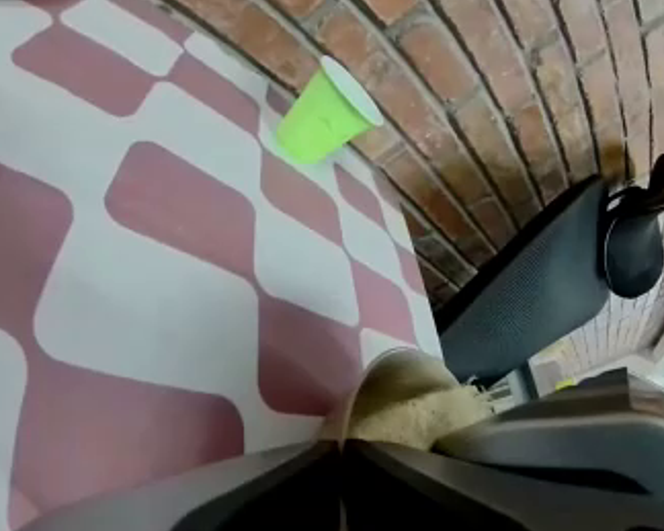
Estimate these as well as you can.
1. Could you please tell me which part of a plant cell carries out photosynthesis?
Photosynthesis takes place in the chloroplasts of a plant cell.
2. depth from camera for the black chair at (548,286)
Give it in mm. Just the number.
454
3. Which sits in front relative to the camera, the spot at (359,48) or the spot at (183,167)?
spot at (183,167)
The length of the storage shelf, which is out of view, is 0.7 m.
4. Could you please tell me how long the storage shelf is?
The storage shelf is 0.7 m long.
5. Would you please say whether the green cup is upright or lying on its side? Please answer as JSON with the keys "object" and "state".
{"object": "green cup", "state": "upright"}
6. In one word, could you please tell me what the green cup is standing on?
Table
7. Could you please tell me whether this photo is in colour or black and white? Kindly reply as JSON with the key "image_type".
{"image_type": "colour"}
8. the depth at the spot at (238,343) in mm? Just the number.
147
